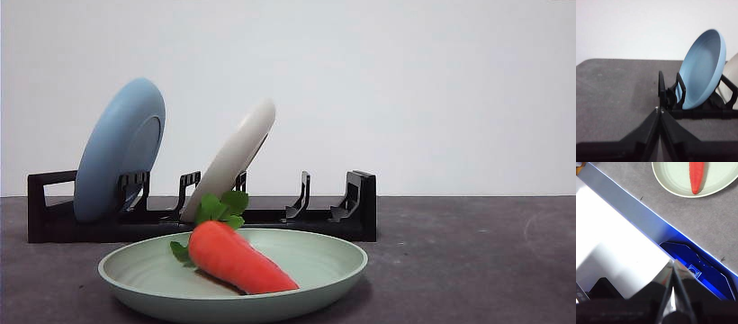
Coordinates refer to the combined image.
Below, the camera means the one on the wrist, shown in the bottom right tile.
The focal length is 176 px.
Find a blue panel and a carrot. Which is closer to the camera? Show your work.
Blue panel: pixel (702, 269), depth ≈ 94.4 cm
Carrot: pixel (696, 165), depth ≈ 34.0 cm
Comparison: 34.0 < 94.4
Answer: carrot
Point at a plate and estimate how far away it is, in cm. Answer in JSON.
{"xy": [725, 173], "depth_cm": 34.0}
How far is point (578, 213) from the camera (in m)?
0.452
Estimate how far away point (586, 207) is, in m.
0.447
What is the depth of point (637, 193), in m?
0.405
